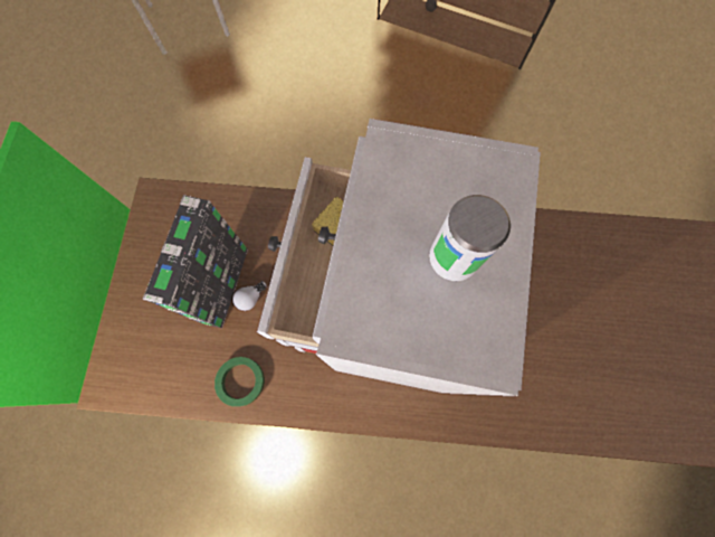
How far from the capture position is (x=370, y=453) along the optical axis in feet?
5.67

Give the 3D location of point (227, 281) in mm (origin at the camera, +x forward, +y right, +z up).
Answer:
(929, -301, -30)

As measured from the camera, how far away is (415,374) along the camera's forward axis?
0.49m

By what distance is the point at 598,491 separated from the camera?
168.6 cm

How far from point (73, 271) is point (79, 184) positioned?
23.8cm

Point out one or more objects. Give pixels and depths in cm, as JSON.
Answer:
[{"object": "bulb", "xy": [248, 295], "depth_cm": 93.4}, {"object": "can", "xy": [469, 236], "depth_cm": 41.5}, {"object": "box", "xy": [198, 264], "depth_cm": 76.6}]

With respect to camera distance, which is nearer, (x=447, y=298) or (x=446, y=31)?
(x=447, y=298)

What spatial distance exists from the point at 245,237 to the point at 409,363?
0.67 meters

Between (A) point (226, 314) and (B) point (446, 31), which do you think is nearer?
(A) point (226, 314)

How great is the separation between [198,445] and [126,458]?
0.30 meters

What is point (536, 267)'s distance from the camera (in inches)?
39.55

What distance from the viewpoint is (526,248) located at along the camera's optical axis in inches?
21.25

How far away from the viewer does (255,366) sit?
0.91m

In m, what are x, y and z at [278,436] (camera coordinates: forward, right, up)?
(1.749, -0.343, -0.732)

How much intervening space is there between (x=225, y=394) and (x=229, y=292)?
9.12 inches

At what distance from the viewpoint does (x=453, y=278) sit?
511 millimetres

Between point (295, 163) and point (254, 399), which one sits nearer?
point (254, 399)

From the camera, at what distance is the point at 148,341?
37.54 inches
